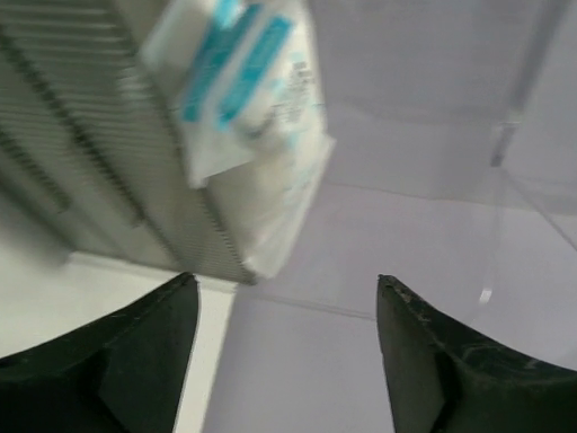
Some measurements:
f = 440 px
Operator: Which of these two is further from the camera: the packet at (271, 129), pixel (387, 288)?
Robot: the packet at (271, 129)
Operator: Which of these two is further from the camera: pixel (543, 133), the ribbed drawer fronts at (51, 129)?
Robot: pixel (543, 133)
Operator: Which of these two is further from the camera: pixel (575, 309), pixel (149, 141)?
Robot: pixel (575, 309)
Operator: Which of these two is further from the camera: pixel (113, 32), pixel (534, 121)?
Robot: pixel (534, 121)
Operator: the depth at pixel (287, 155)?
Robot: 21.9 cm
